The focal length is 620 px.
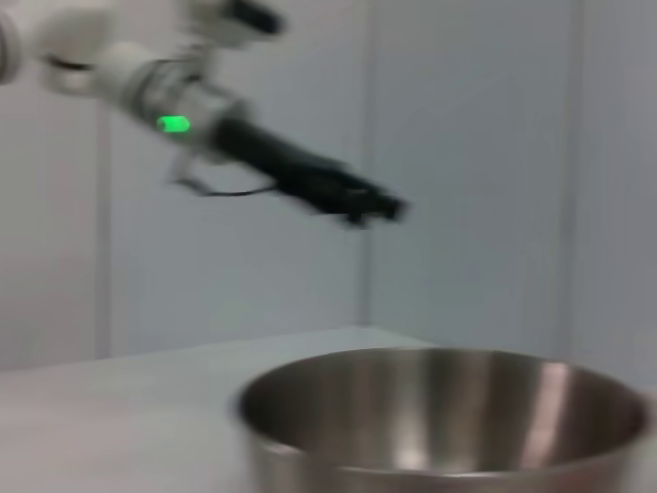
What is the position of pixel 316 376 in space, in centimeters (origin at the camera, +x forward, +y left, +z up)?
(45.5, 1.4, -9.4)

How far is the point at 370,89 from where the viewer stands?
3.237 feet

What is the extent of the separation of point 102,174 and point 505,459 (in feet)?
2.030

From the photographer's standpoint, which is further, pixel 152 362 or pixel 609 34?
pixel 152 362

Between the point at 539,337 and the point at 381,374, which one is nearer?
the point at 381,374

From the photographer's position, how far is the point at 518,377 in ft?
1.436

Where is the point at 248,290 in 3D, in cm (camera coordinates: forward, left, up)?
(92.2, 12.9, -6.3)

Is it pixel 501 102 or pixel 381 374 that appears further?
pixel 501 102

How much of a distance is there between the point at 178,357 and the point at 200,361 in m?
0.039

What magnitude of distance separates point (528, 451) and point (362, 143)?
2.135 feet

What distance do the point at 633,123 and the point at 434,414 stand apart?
1.247 feet

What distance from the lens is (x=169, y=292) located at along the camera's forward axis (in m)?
0.867

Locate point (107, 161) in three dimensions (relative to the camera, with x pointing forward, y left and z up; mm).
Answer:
(815, 297, 112)

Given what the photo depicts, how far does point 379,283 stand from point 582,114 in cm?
43.6

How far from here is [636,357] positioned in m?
0.647

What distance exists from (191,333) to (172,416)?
0.878ft

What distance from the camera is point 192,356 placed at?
0.846 meters

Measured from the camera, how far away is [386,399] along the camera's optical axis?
463 millimetres

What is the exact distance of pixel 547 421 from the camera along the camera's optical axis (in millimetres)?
419

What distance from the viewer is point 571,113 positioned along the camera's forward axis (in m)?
0.695

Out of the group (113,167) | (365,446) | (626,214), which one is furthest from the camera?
(113,167)

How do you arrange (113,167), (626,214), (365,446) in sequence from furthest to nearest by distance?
(113,167) > (626,214) > (365,446)

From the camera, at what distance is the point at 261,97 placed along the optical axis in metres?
0.903
